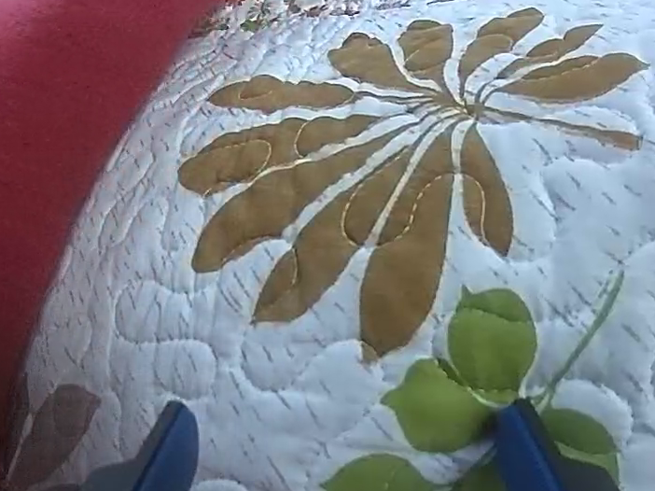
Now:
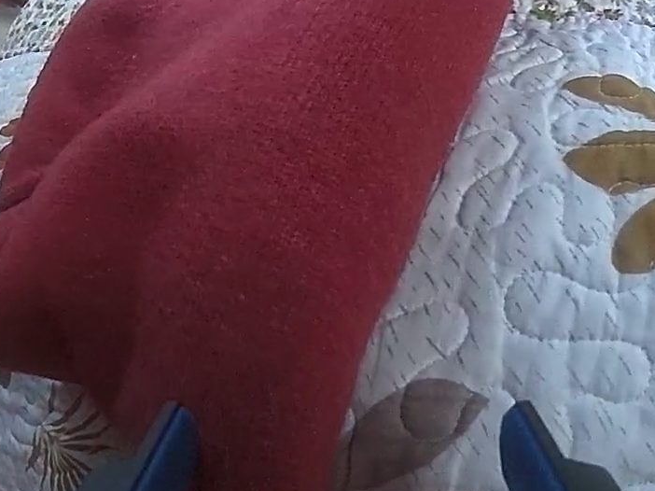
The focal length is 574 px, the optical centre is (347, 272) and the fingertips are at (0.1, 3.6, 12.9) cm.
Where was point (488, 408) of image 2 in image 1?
[100, 407]
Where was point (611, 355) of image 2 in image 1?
[183, 353]
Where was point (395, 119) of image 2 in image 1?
[12, 170]
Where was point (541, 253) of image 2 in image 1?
[141, 263]
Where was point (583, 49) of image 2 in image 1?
[257, 55]
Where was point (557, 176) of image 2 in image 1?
[167, 188]
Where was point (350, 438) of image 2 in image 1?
[27, 437]
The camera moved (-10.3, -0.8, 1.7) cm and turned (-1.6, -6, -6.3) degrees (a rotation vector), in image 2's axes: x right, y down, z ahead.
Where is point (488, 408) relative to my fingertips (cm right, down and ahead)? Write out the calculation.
Match in image 1: (100, 407)
Lens distortion: too large to triangulate
Estimated depth ≈ 15.6 cm
Right of the camera ≈ 4.0 cm
Down from the camera ≈ 3.8 cm
Offset = (right, down, depth) - fingertips = (4.0, 3.8, 15.6) - (0.1, 3.6, 12.9) = (3.9, 0.2, 2.7) cm
Is that point where the fingertips would close? no
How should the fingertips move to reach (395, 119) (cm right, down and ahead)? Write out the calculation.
Match in image 1: (12, 170)
Lens distortion: too large to triangulate
Estimated depth ≈ 15.9 cm
Right of the camera ≈ 1.4 cm
Down from the camera ≈ -4.4 cm
Offset = (right, down, depth) - fingertips = (1.4, -4.4, 15.9) - (0.1, 3.6, 12.9) = (1.3, -8.0, 3.0) cm
Is that point where the fingertips would close? no
